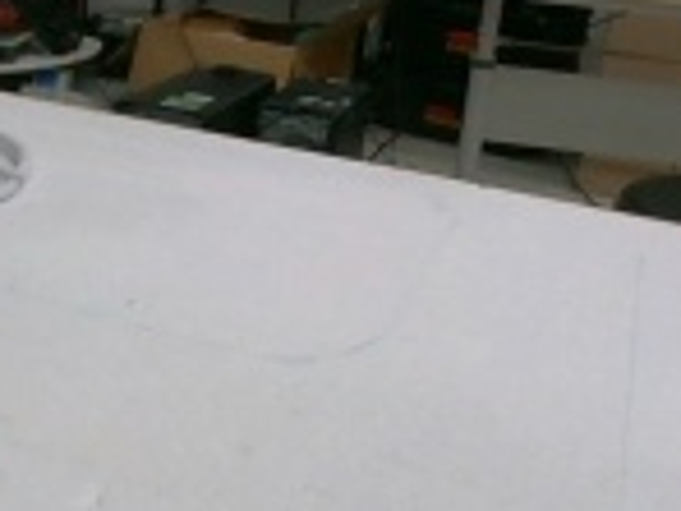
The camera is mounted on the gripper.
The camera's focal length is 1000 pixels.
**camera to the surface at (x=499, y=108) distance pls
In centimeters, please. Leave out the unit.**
194.9

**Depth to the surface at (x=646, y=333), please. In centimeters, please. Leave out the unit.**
33.1

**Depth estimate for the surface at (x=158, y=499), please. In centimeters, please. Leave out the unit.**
21.9

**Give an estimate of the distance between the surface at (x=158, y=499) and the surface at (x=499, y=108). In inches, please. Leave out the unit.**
70.7

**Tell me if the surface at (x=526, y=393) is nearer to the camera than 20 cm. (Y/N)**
N.

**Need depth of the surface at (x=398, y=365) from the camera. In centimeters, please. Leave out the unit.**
29.1

